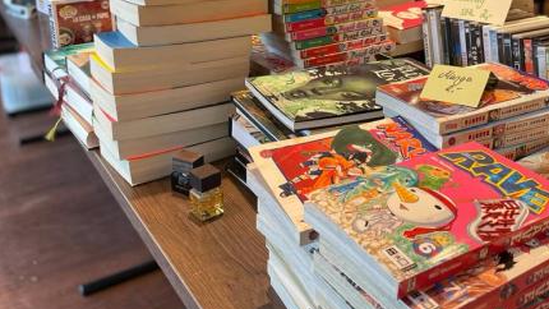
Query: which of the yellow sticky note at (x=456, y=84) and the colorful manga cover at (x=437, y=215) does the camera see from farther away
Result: The yellow sticky note.
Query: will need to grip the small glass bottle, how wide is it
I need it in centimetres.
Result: 3.1 centimeters.
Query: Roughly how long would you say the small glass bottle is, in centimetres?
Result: 5.2 centimeters.
